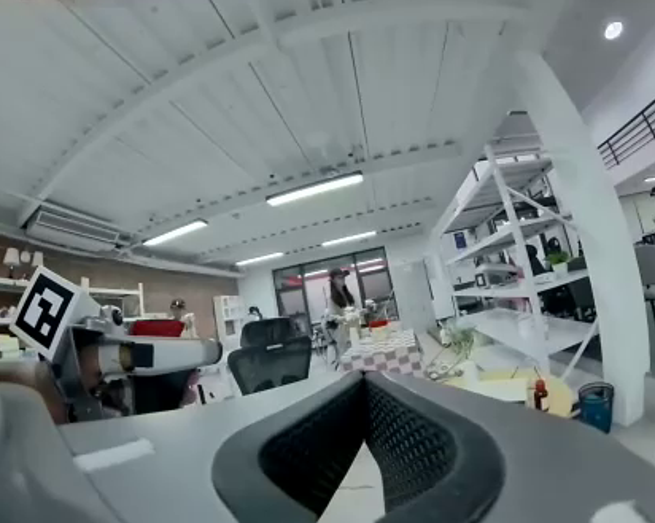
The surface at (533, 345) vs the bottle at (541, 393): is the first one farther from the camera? Yes.
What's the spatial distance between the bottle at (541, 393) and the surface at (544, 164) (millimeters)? 1615mm.
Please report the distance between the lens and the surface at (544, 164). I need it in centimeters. 122.3cm.
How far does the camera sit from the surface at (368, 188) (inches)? 139.4in.
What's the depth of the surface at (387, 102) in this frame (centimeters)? 188.0cm.
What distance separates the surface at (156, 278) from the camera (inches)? 176.3in.
